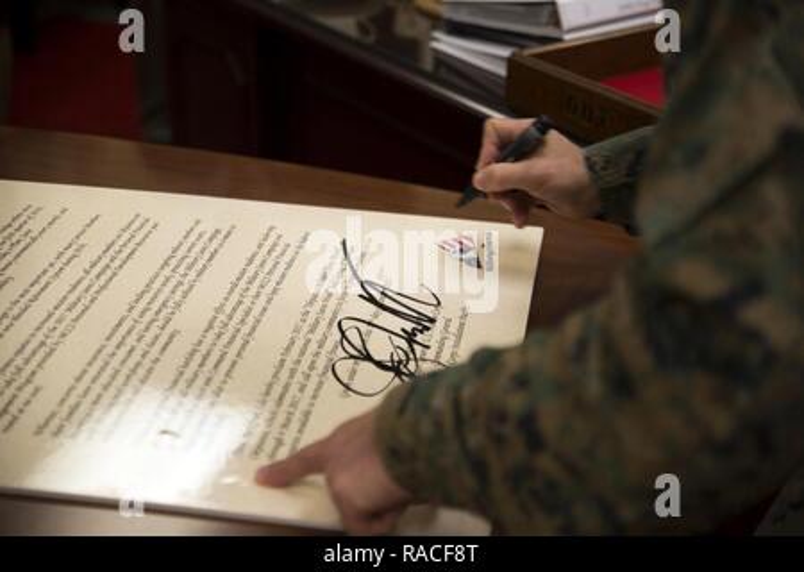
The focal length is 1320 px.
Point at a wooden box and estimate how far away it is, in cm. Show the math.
Position in the image: (583, 83)
Opposite edges: (506, 90), (658, 72)
Apparent size = sqrt((658 - 506)**2 + (90 - 72)**2) = 153 px
Real size ~ 24.0 cm
Depth = focal length * real size / apparent size = 1320 * 24.0 / 153 = 207.1 cm
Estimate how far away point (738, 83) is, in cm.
112.0
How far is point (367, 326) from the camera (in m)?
1.592
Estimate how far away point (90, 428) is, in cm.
142.3
